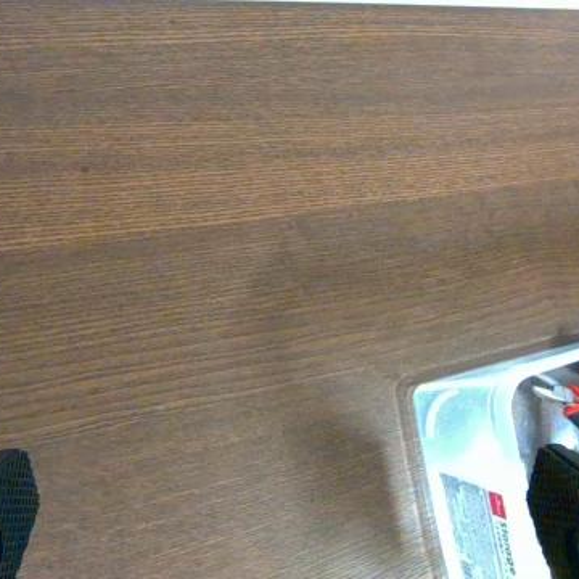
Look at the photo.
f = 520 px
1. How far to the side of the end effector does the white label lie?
10.2 cm to the right
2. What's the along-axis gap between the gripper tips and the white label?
roughly 13.0 cm
